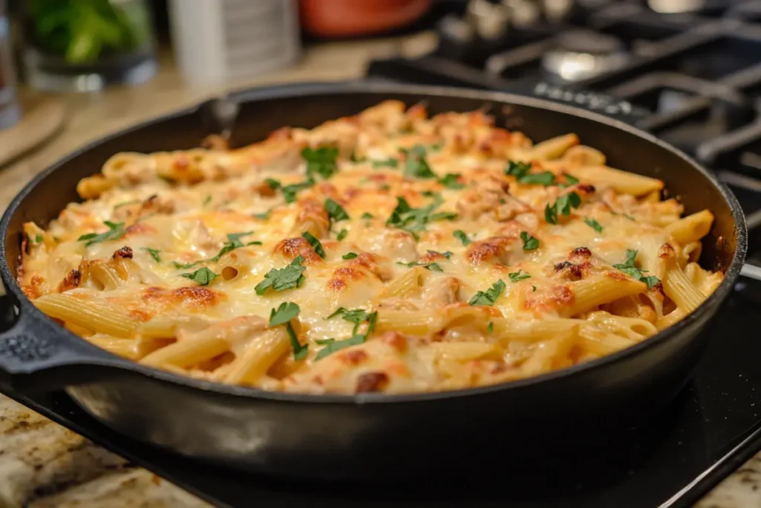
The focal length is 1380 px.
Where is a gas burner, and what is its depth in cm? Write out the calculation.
Pixel: (583, 56)
Opposite edges: (541, 64), (626, 48)
Size in pixels = sqrt((626 - 541)^2 + (64 - 48)^2) = 86 px
Actual size ≈ 6.0 cm
Depth = focal length * actual size / size in pixels = 1380 * 6.0 / 86 = 96.3 cm
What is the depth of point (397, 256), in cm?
67.5
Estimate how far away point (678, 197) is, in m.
0.736
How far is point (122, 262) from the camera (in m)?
0.662
